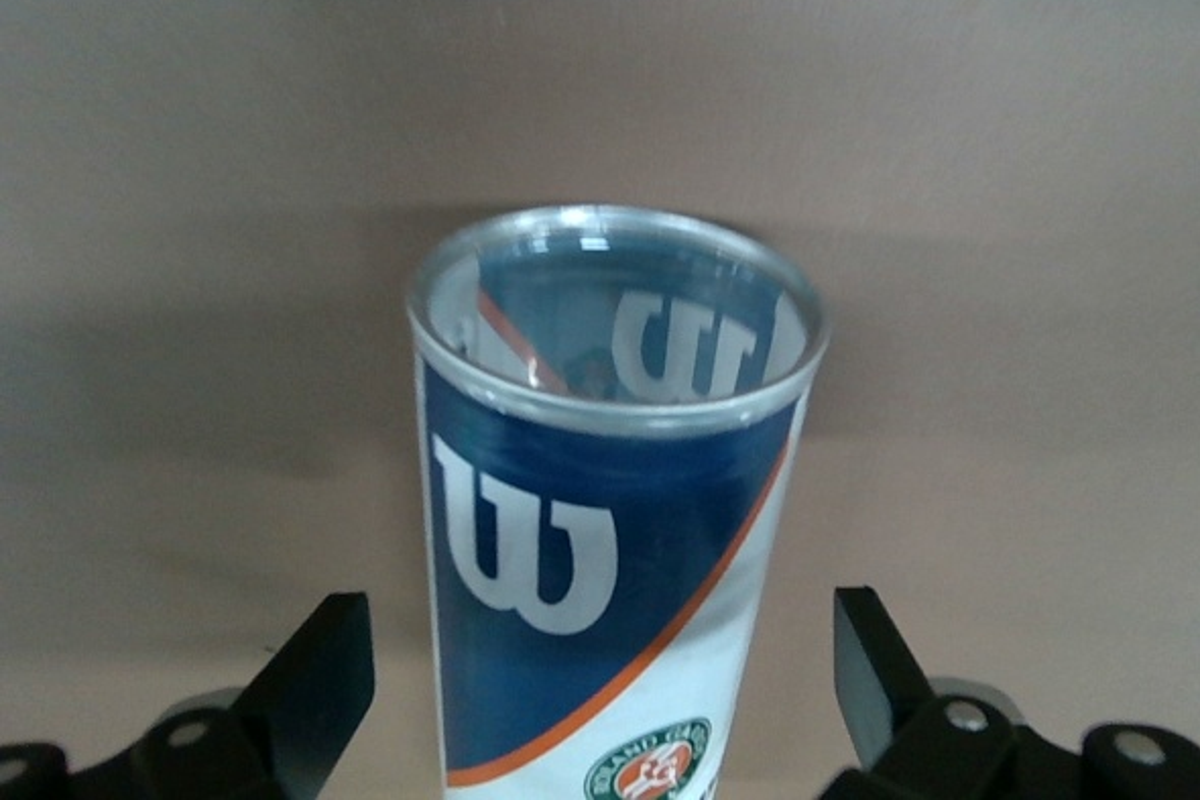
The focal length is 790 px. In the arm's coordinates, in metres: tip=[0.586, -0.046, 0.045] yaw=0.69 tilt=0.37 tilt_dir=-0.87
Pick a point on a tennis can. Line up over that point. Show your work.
Tennis can: at (617, 357)
Spot straight below the gripper: (604, 601)
Error right in the picture ≈ 0.003 m
Error up in the picture ≈ 0.039 m
Picture right, in the arm's axes = (cos(yaw), sin(yaw)) = (cos(0.69), sin(0.69)) = (0.771, 0.637)
Picture up, in the arm's axes = (-sin(yaw), cos(yaw)) = (-0.637, 0.771)
Move = error right × picture right + error up × picture up = 0.003 × (0.771, 0.637) + 0.039 × (-0.637, 0.771) = (-0.023, 0.032) m
Goal = tip + move = (0.586, -0.046) + (-0.023, 0.032) = (0.563, -0.014) m
Distance to move = √((-0.023)² + 0.032²) = 0.039 m
Lined up already (within 0.02 m)? 0.039 ≥ 0.02, so no
